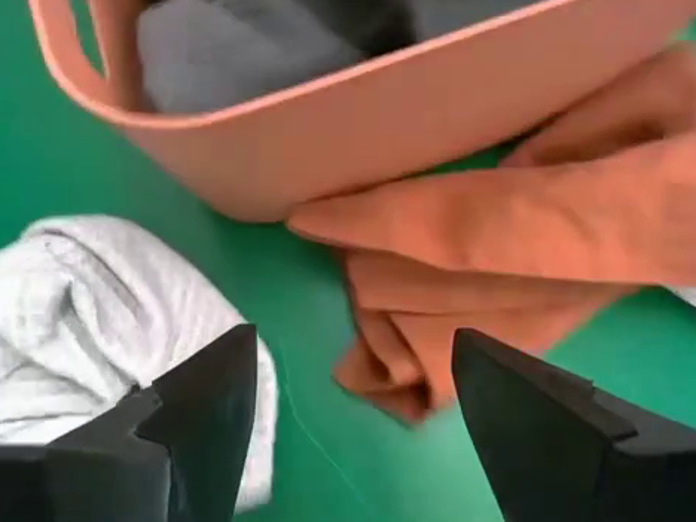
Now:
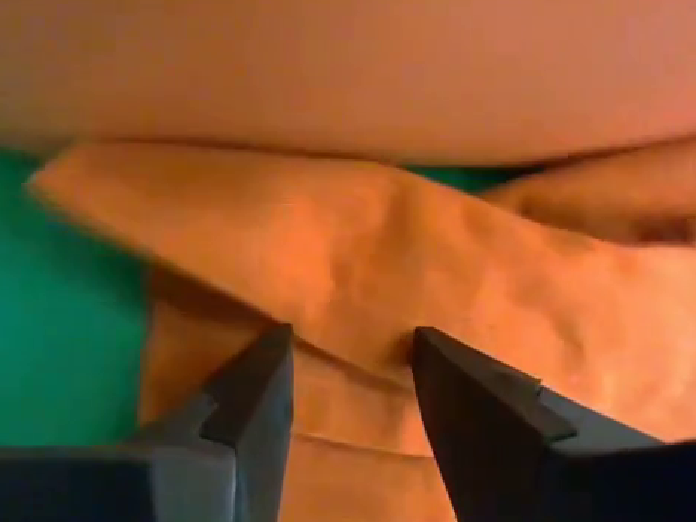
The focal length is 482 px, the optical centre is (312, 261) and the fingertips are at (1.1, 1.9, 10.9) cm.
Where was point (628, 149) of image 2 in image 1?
[592, 94]
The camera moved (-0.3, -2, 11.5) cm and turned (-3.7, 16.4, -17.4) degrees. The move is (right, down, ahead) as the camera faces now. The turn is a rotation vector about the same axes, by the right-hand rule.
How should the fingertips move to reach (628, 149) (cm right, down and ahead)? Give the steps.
In image 1: (592, 94)
Lens distortion: small
Corrected for the turn = (592, 94) rotated by (3.7, -16.4, 17.4) degrees = (471, 145)
Shift in x = 471 − 628 = -157 px
Pixels from centre = 471 − 312 = 159 px
Depth = (focal length × move right − pixels from centre × move ahead) / shift = (482 × (-0.3) − 159 × 11.5) / (-157) = (-144.6 − 1828.5) / (-157) = -1973.1 / (-157) = 12.6 cm
Right of the camera ≈ 8.4 cm
Down from the camera ≈ -3.0 cm
From the fingertips = (right, down, depth) − fingertips = (8.4, -3.0, 12.6) − (1.1, 1.9, 10.9) = (7.3, -4.9, 1.7) cm
Is that point where the fingertips would close? no
